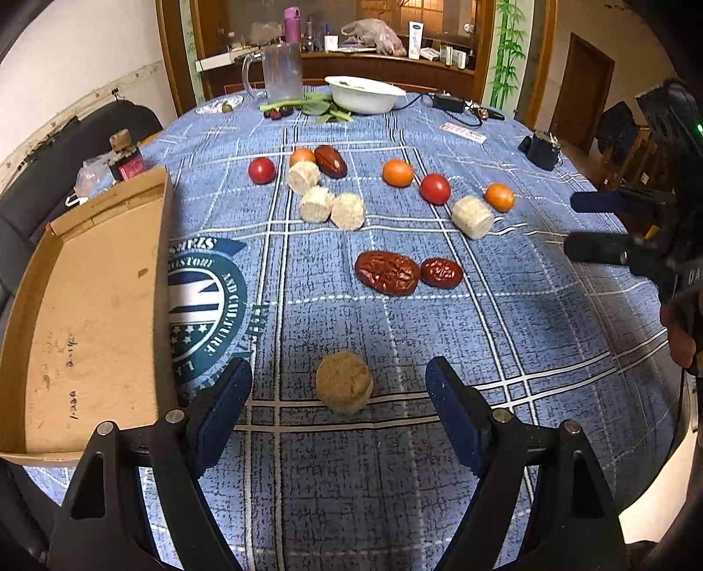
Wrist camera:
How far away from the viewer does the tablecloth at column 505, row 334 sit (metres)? 0.161
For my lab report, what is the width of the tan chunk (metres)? 0.029
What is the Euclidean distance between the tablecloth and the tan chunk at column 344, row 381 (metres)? 0.121
